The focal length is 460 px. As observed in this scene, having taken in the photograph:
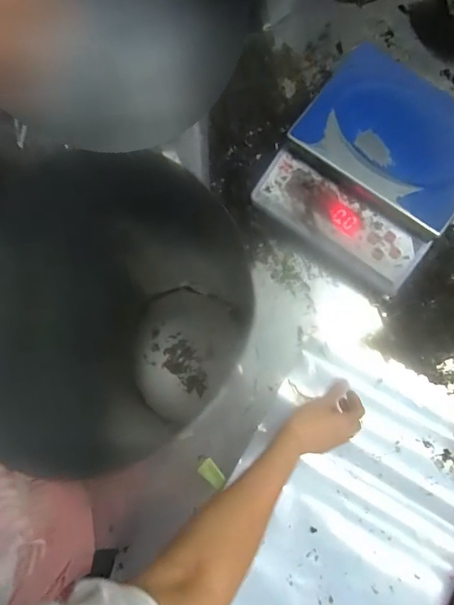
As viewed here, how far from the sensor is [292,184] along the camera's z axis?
2.384 ft

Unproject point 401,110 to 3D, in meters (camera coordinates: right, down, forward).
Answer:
(0.266, -0.291, 0.686)

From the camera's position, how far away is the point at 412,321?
734 millimetres

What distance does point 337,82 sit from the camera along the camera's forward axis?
0.71m

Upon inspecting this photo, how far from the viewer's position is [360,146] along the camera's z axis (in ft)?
2.26

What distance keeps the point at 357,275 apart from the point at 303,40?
0.46m

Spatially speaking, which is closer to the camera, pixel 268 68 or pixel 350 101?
pixel 350 101

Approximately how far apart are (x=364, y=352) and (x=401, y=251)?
0.17m

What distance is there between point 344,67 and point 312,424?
1.786ft

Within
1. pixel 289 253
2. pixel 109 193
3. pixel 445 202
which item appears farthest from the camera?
pixel 289 253

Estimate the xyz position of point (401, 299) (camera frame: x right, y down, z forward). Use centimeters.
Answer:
(28.9, -0.5, 74.0)

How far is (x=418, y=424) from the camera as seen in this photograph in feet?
2.28

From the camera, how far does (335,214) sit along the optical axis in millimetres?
712

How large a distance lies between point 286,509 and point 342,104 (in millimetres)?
619

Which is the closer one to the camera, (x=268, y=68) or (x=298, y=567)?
(x=298, y=567)

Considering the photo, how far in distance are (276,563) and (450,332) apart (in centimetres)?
44.5

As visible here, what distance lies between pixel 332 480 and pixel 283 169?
1.586 feet

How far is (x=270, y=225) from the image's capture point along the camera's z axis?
2.481ft

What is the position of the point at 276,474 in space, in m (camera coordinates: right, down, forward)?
(0.060, 0.202, 0.536)

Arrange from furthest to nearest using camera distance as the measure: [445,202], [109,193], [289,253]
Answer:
[289,253], [445,202], [109,193]

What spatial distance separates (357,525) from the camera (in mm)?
673

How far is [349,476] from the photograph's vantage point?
2.239ft
